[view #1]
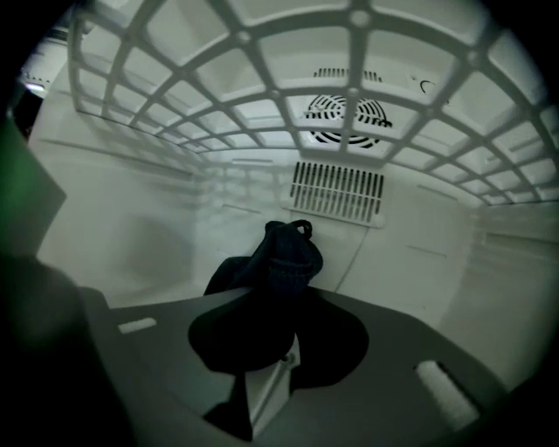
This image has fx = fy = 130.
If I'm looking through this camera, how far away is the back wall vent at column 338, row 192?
4.7 in

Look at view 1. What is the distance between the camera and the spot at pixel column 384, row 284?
4.0 in

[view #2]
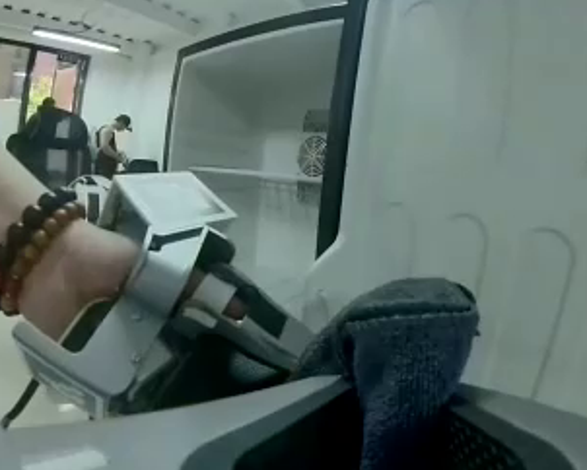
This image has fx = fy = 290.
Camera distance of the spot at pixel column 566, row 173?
5.0 in

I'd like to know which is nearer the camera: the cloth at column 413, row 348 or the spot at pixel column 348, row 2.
the cloth at column 413, row 348

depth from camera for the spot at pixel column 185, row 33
139.1 in

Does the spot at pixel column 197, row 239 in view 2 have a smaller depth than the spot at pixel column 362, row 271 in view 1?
no

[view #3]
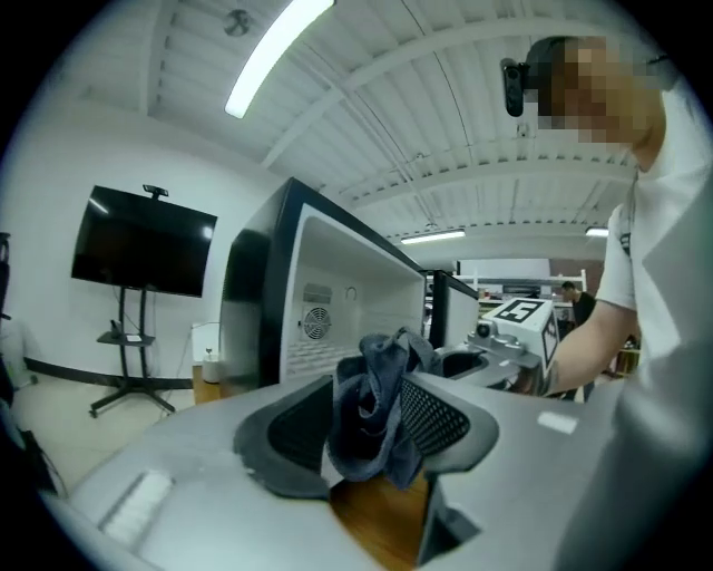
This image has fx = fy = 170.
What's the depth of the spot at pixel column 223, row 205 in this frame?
57.0 in

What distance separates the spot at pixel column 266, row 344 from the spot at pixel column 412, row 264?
13.3 in

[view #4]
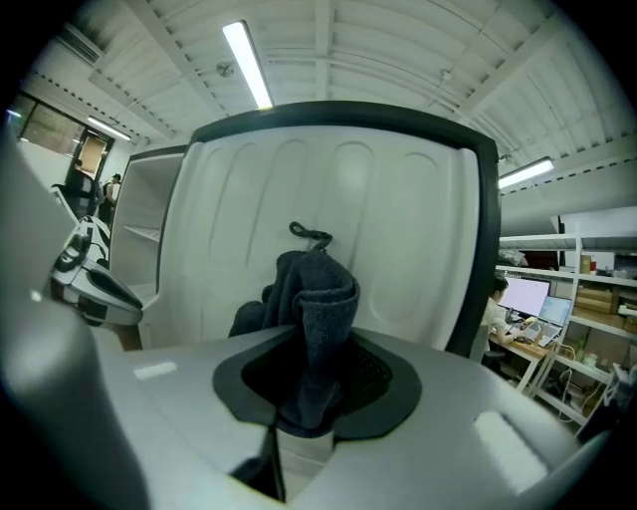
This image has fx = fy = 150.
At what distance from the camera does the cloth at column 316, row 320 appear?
3.1 in

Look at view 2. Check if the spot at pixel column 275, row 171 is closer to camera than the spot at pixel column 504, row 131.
no

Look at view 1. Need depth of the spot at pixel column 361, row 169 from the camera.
4.4 in

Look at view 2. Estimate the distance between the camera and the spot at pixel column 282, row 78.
21.4 in

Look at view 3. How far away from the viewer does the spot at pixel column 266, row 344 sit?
5.4 in

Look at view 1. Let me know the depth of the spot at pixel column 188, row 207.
6.2 in

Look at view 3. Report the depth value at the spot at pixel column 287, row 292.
6.0 in

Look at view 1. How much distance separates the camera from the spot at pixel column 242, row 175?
6.0 in

